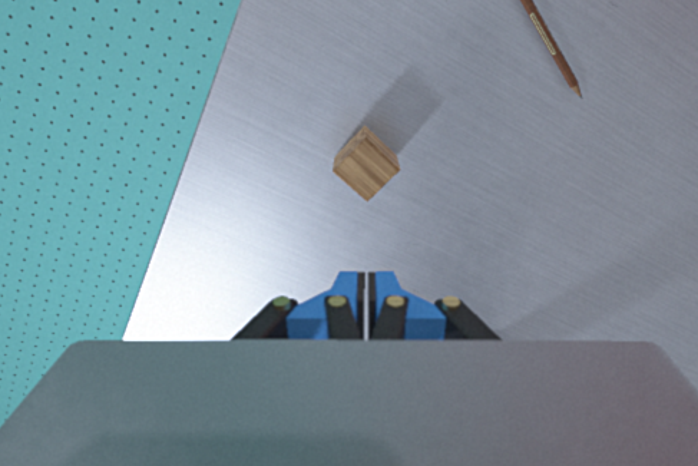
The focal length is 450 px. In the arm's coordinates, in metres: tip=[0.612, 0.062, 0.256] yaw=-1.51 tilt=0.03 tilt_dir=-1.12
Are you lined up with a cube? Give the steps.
Cube: at (366, 164)
Going straight down, the gripper lands at: (359, 118)
Gap right in the picture ≈ 0.004 m
Gap up in the picture ≈ -0.025 m
Picture right, in the arm's axes = (cos(yaw), sin(yaw)) = (cos(-1.51), sin(-1.51)) = (0.061, -0.998)
Picture up, in the arm's axes = (-sin(yaw), cos(yaw)) = (0.998, 0.061)
Move = gap right × picture right + gap up × picture up = 0.004 × (0.061, -0.998) + (-0.025) × (0.998, 0.061) = (-0.025, -0.006) m
Target = tip + move = (0.612, 0.062) + (-0.025, -0.006) = (0.587, 0.056) m
Length of the move = √((-0.025)² + (-0.006)²) = 0.026 m
Lined up (within 0.02 m)? 0.026 ≥ 0.02, so no
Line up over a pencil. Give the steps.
Pencil: at (533, 13)
Going straight down, the gripper lands at: (359, 118)
Gap right in the picture ≈ 0.124 m
Gap up in the picture ≈ 0.075 m
Picture right, in the arm's axes = (cos(yaw), sin(yaw)) = (cos(-1.51), sin(-1.51)) = (0.061, -0.998)
Picture up, in the arm's axes = (-sin(yaw), cos(yaw)) = (0.998, 0.061)
Move = gap right × picture right + gap up × picture up = 0.124 × (0.061, -0.998) + 0.075 × (0.998, 0.061) = (0.082, -0.119) m
Target = tip + move = (0.612, 0.062) + (0.082, -0.119) = (0.694, -0.057) m
Length of the move = √(0.082² + (-0.119)²) = 0.145 m
Lined up before moving (within 0.02 m)? 0.145 ≥ 0.02, so no
